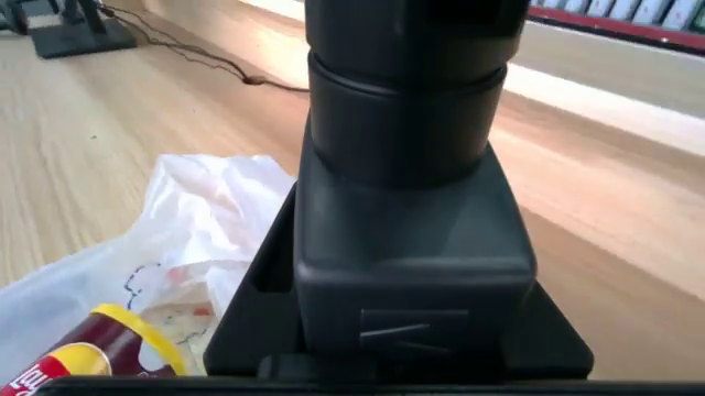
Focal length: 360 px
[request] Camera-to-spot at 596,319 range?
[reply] 306 millimetres
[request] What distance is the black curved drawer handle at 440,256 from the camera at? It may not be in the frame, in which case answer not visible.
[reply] not visible
